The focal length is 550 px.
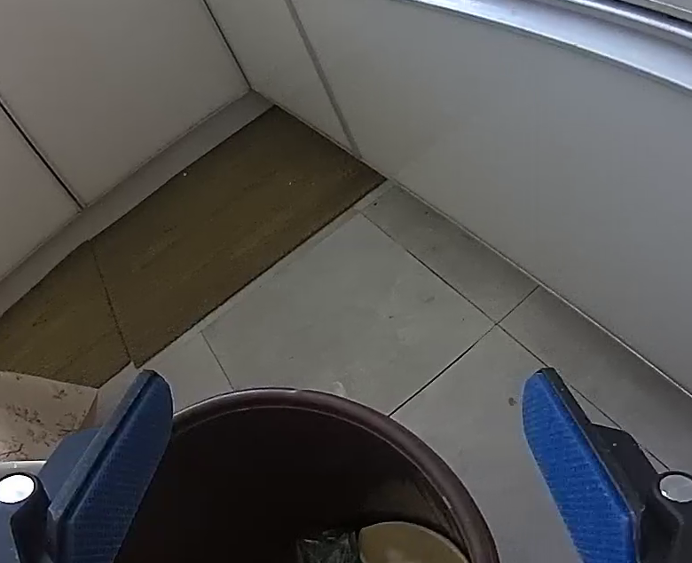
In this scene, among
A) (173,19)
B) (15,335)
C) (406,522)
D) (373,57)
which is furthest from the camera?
(15,335)

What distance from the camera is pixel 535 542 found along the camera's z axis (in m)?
0.448

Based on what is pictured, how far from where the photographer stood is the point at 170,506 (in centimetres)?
33.6

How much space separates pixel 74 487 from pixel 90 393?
26.85 inches

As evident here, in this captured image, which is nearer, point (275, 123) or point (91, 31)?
point (91, 31)

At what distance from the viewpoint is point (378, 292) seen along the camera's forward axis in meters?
0.707

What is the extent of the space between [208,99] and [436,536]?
2.821ft

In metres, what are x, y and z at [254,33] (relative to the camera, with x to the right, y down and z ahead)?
(-0.141, -0.373, 0.761)

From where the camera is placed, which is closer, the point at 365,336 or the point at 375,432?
the point at 375,432

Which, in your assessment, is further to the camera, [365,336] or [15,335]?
[15,335]

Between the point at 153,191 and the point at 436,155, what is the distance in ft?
2.278

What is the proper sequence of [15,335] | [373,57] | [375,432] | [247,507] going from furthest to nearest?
[15,335] → [373,57] → [247,507] → [375,432]

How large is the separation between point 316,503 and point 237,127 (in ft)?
2.745

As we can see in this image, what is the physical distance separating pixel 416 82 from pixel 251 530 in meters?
0.406

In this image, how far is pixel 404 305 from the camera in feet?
2.222

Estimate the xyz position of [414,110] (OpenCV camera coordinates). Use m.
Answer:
(0.066, -0.163, 0.504)

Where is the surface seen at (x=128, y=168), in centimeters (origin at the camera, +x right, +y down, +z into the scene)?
(-41.4, -20.9, 96.6)

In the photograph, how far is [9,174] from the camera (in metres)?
0.834

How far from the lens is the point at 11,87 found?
0.755 m

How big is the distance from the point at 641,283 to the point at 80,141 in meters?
0.904

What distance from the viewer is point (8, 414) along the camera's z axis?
0.498 m

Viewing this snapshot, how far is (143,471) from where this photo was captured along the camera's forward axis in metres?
0.094

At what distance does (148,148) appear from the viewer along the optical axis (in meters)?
0.967
